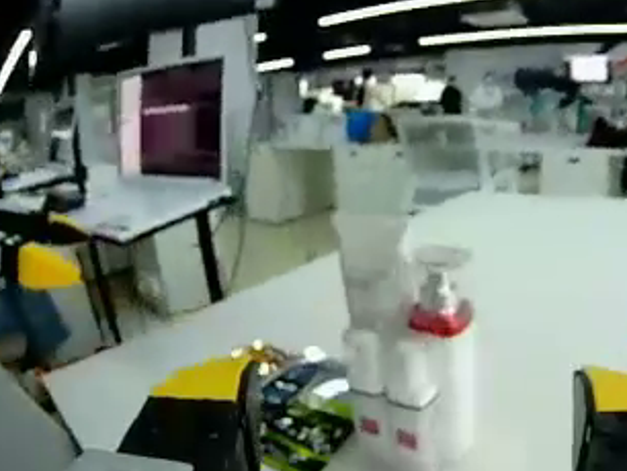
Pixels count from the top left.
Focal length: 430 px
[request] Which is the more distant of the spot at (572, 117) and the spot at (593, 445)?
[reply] The spot at (572, 117)
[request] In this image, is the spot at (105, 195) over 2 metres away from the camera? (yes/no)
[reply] No
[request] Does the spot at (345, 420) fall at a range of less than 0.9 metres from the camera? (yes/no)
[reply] Yes
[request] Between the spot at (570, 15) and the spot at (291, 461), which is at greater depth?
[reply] The spot at (570, 15)
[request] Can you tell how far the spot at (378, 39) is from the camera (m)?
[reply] 4.83 metres
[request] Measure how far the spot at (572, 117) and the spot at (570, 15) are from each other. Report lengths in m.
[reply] 1.99 metres
